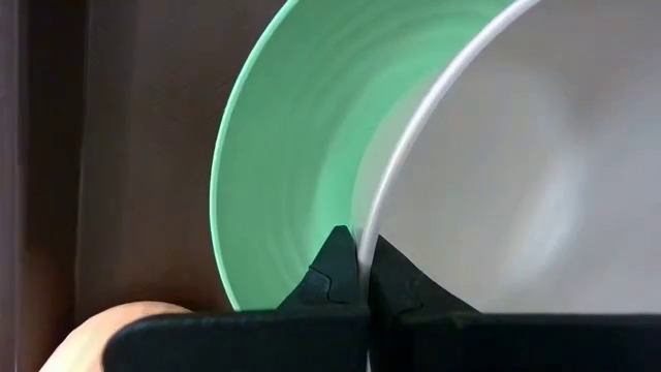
estimated depth of the surface at (273, 247): 0.160 meters.
the surface at (411, 211) z distance from camera: 0.149 meters.
the surface at (565, 181) camera distance: 0.166 meters.
